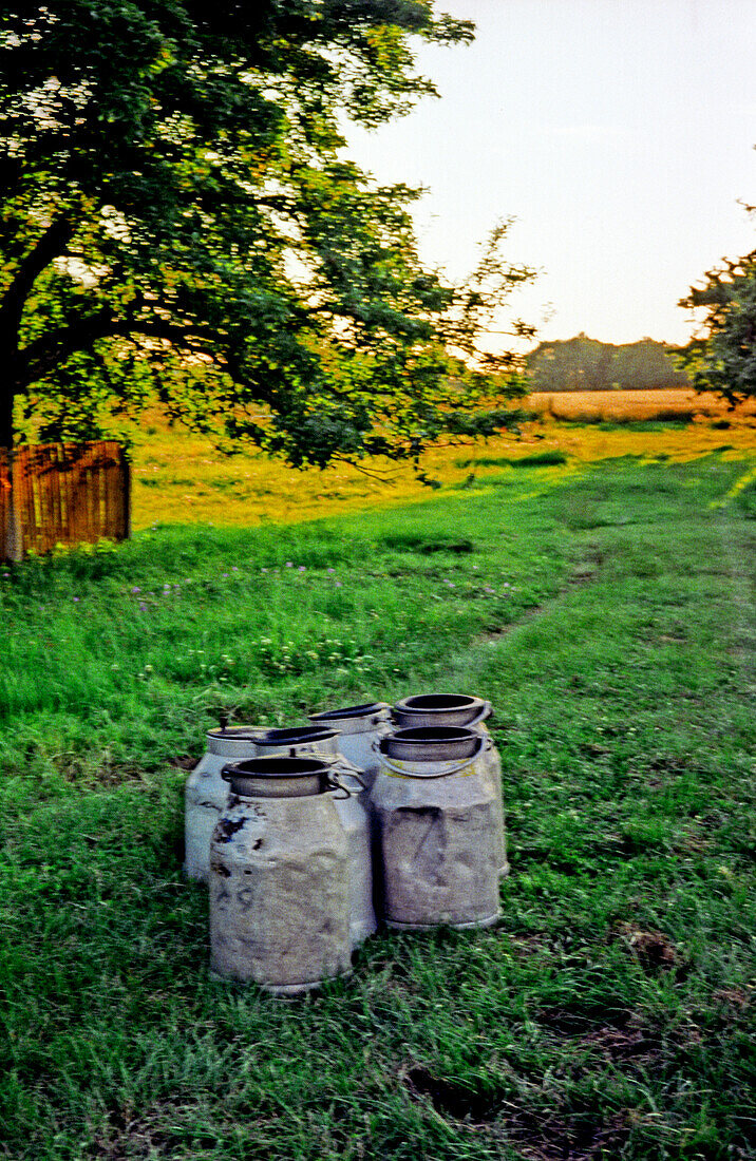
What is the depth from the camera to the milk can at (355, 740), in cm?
337.5
